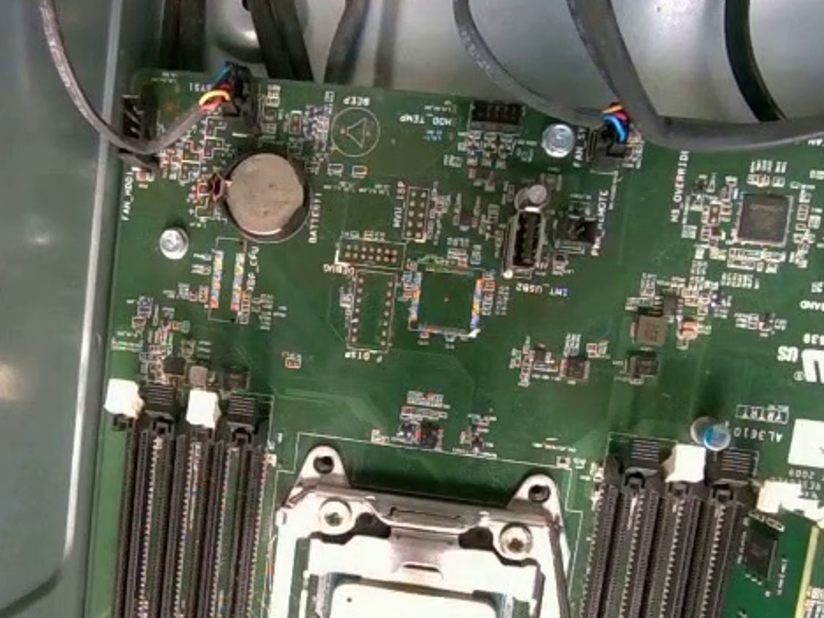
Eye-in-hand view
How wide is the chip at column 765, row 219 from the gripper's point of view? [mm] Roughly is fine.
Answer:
11
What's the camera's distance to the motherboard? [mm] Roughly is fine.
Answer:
178
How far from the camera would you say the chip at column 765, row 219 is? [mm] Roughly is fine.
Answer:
168
